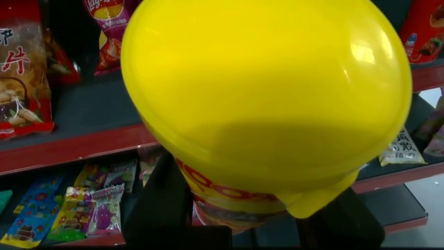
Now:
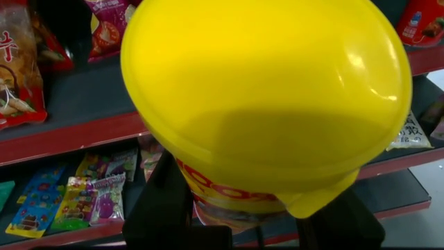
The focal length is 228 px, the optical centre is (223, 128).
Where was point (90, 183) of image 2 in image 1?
[88, 194]
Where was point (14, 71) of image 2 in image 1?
[25, 84]
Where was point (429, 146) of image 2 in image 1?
[423, 162]
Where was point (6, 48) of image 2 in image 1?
[19, 61]
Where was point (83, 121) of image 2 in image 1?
[89, 132]
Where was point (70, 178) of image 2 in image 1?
[68, 188]
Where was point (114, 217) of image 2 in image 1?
[111, 228]
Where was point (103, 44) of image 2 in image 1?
[109, 59]
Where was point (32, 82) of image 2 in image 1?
[41, 94]
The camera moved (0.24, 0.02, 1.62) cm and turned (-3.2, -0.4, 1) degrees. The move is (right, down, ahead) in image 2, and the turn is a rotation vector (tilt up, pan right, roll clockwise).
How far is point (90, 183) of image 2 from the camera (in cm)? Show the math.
Same point in image 1: (88, 194)
Lens distortion: small
Corrected for the turn = (88, 194) rotated by (3.2, 0.4, -1) degrees = (93, 182)
Shift in x = 93 - 90 = 3 px, too small to triangulate
Depth ≈ 71.4 cm
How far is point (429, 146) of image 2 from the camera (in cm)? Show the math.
Same point in image 1: (423, 162)
Lens distortion: small
Corrected for the turn = (423, 162) rotated by (3.2, 0.4, -1) degrees = (425, 146)
Shift in x = 425 - 429 = -4 px, too small to triangulate
Depth ≈ 68.3 cm
